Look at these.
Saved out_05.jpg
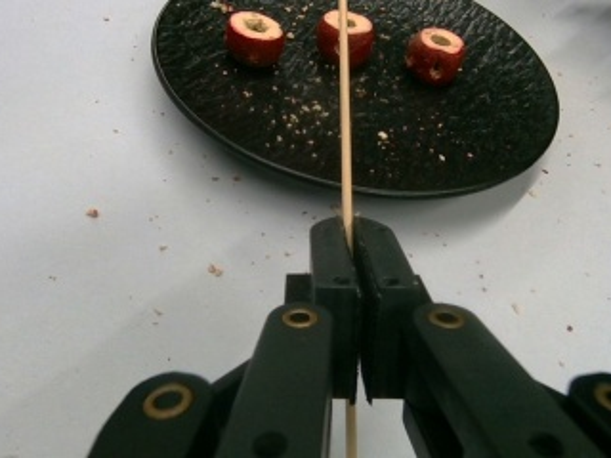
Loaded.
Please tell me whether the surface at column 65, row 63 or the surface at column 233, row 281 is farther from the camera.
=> The more distant is the surface at column 65, row 63.
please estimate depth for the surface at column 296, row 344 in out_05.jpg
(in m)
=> Depth: 0.065 m.
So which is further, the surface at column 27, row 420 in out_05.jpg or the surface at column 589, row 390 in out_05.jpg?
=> That's the surface at column 27, row 420 in out_05.jpg.
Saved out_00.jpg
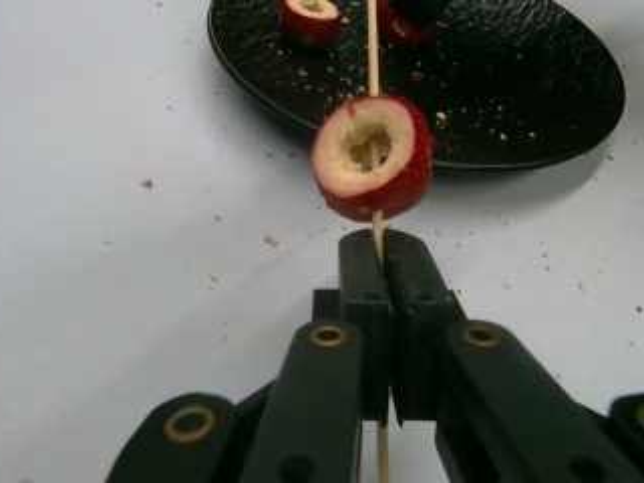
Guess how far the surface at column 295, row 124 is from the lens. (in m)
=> It's roughly 0.166 m from the lens.
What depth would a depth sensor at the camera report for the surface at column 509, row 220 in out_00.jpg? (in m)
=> Close to 0.177 m.
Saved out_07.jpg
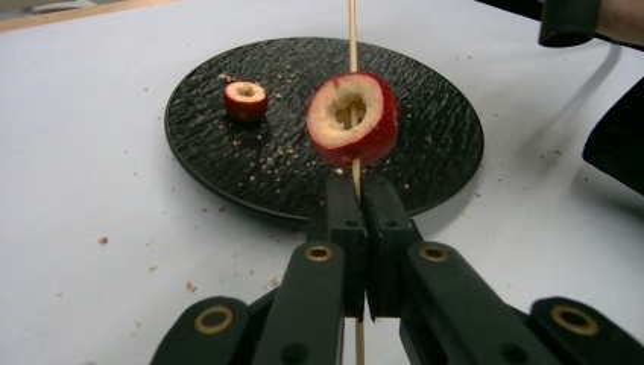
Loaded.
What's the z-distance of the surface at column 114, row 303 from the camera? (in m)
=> Roughly 0.144 m.
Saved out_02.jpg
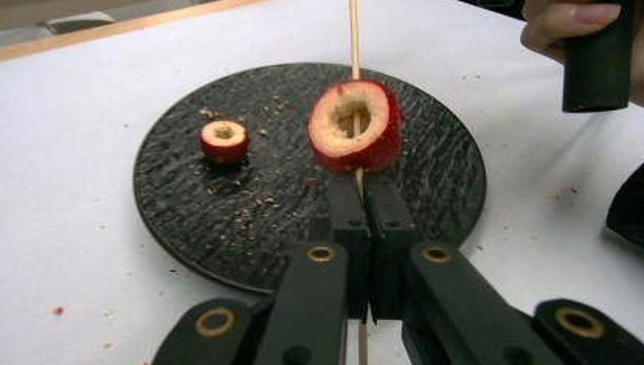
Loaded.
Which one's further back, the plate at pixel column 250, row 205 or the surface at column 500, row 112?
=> The surface at column 500, row 112.
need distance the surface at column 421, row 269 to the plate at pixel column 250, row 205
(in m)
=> Roughly 0.137 m.
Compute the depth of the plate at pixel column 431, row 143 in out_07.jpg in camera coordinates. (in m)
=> I'd say 0.217 m.
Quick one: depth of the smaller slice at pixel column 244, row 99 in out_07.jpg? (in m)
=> Depth: 0.211 m.
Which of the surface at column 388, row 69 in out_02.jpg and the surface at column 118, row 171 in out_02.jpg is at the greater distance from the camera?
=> The surface at column 388, row 69 in out_02.jpg is the more distant one.
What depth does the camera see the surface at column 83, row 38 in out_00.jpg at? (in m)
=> Looks like 0.225 m.
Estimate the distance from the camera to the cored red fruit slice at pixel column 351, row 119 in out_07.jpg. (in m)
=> It's roughly 0.093 m from the lens.
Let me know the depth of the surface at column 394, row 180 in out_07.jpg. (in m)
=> 0.190 m from the camera.
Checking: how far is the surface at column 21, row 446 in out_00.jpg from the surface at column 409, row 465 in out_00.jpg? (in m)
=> Roughly 0.101 m.
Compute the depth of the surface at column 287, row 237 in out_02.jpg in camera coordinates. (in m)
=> Somewhere near 0.173 m.
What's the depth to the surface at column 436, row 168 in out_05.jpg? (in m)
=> Somewhere near 0.176 m.
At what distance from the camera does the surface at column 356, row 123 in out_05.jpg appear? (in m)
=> It's about 0.200 m away.
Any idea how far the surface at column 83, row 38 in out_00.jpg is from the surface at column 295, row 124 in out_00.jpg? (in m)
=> Approximately 0.139 m.
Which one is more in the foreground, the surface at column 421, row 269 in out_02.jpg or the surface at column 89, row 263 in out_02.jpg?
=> The closer one is the surface at column 421, row 269 in out_02.jpg.
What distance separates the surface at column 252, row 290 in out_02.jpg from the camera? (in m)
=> Roughly 0.140 m from the viewpoint.
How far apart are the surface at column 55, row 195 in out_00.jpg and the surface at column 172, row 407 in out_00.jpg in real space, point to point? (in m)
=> Roughly 0.134 m in a straight line.
